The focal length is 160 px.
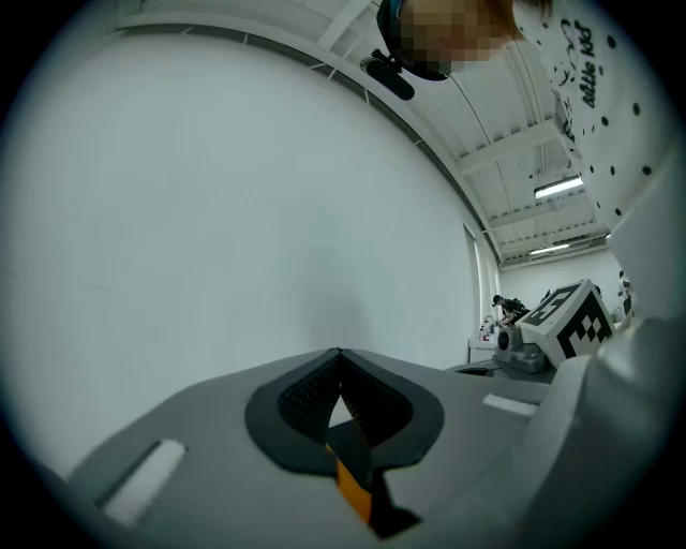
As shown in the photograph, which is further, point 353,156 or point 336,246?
point 353,156

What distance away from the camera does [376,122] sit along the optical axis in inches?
38.31

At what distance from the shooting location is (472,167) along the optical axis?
1.391m

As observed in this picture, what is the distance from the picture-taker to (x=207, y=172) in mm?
340

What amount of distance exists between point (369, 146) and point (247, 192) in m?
0.790

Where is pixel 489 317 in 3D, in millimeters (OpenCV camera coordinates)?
(1598, 504, 1382)

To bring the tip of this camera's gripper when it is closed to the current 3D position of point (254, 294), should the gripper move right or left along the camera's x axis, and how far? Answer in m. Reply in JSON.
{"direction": "left", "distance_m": 0.234}

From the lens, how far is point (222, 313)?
0.329 meters

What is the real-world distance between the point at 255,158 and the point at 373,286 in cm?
62.2

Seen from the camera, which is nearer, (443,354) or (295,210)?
(295,210)

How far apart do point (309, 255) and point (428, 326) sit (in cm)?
73.6

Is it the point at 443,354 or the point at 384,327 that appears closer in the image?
the point at 384,327

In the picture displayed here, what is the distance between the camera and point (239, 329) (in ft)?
1.129

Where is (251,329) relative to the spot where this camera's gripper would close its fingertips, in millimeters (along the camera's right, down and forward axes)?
(-238, 91, 251)

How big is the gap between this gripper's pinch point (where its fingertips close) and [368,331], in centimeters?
48.9

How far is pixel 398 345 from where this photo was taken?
2.097ft

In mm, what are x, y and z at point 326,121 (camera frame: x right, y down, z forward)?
(-87, -776, 654)

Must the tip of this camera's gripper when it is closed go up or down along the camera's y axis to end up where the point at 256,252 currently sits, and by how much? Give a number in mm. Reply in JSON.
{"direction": "up", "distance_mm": 106}

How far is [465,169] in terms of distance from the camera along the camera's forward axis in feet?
4.771

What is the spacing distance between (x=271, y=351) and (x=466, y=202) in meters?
3.082

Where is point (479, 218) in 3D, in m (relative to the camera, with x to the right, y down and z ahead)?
(2.578, -1.020, 2.446)

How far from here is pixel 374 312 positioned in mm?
596

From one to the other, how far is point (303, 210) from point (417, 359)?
831 mm

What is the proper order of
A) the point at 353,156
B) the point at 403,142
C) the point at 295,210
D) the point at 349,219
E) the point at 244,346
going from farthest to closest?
the point at 403,142, the point at 353,156, the point at 349,219, the point at 295,210, the point at 244,346

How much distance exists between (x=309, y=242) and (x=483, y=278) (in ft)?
10.923

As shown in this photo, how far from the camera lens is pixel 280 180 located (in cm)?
47.1

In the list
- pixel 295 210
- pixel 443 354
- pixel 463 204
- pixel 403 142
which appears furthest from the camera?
pixel 463 204
